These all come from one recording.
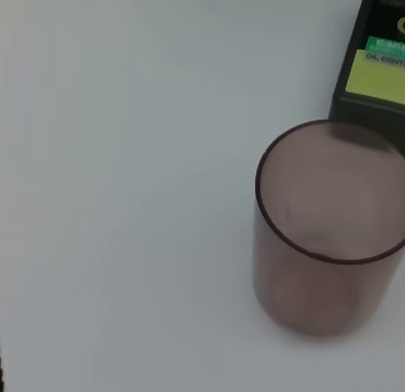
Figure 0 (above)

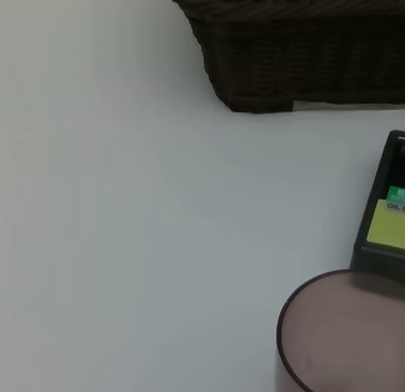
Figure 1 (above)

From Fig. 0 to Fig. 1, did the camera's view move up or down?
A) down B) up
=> B) up
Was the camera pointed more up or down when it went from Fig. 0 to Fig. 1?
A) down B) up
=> B) up
